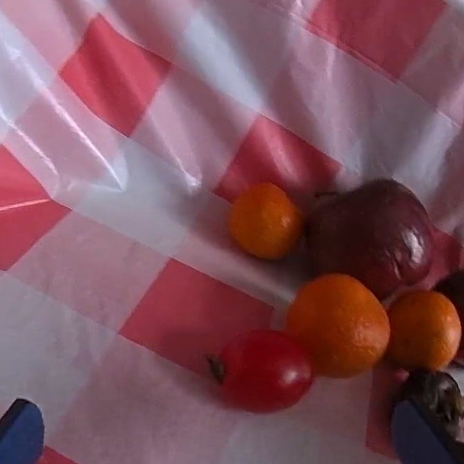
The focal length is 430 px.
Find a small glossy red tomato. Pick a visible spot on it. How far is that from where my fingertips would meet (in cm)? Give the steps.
Where the fingertips would meet: pixel (220, 395), depth ~ 13.1 cm
Small glossy red tomato: pixel (261, 370), depth ~ 14.6 cm
Forward = object depth - fingertip depth = 14.6 - 13.1 = 1.5 cm
Right of the fingertips ~ 1.5 cm
Down from the fingertips ~ -0.5 cm
Straight-line distance = sqrt(forward**2 + right**2 + down**2) = sqrt(1.5**2 + 1.5**2 + (-0.5)**2) = 2.2 cm
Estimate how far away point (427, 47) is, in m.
0.17
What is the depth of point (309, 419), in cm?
16.6
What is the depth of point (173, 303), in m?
0.19
